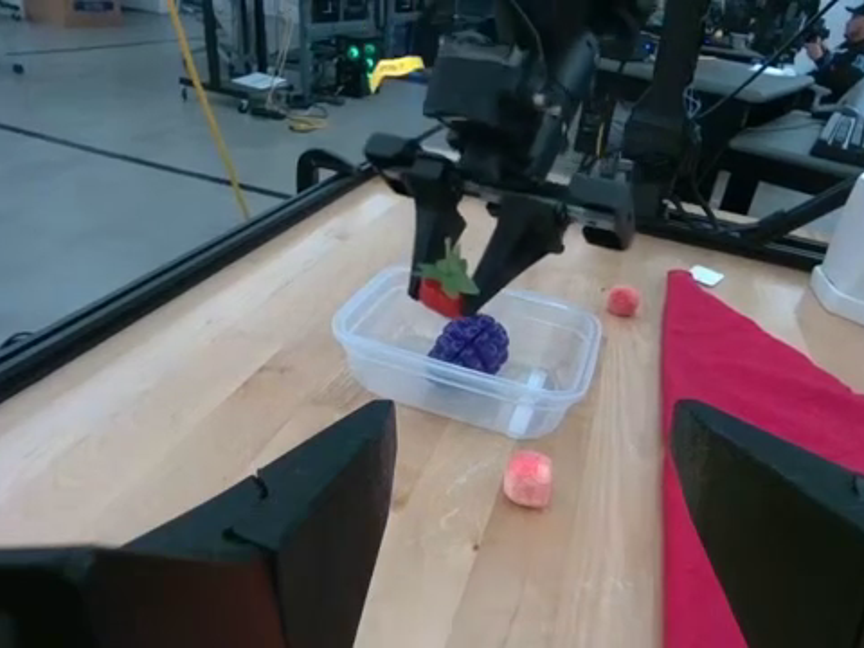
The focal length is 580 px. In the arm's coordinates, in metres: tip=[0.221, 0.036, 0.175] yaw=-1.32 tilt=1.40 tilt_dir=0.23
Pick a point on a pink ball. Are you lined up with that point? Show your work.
Pink ball: at (530, 467)
Where the gripper would land, going straight down: below the picture
Gap right in the picture ≈ 0.037 m
Gap up in the picture ≈ 0.161 m
Picture right, in the arm's axes = (cos(yaw), sin(yaw)) = (cos(-1.32), sin(-1.32)) = (0.248, -0.969)
Picture up, in the arm's axes = (-sin(yaw), cos(yaw)) = (0.969, 0.248)
Move = gap right × picture right + gap up × picture up = 0.037 × (0.248, -0.969) + 0.161 × (0.969, 0.248) = (0.165, 0.004) m
Target = tip + move = (0.221, 0.036) + (0.165, 0.004) = (0.386, 0.040) m
Distance to move = √(0.165² + 0.004²) = 0.165 m
Lined up (within 0.02 m)? 0.165 ≥ 0.02, so no
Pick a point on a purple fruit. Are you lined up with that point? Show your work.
Purple fruit: at (470, 348)
Where the gripper would land, going straight down: below the picture
Gap right in the picture ≈ -0.001 m
Gap up in the picture ≈ 0.253 m
Picture right, in the arm's axes = (cos(yaw), sin(yaw)) = (cos(-1.32), sin(-1.32)) = (0.248, -0.969)
Picture up, in the arm's axes = (-sin(yaw), cos(yaw)) = (0.969, 0.248)
Move = gap right × picture right + gap up × picture up = -0.001 × (0.248, -0.969) + 0.253 × (0.969, 0.248) = (0.245, 0.064) m
Target = tip + move = (0.221, 0.036) + (0.245, 0.064) = (0.466, 0.100) m
Distance to move = √(0.245² + 0.064²) = 0.253 m
Lined up (within 0.02 m)? 0.253 ≥ 0.02, so no
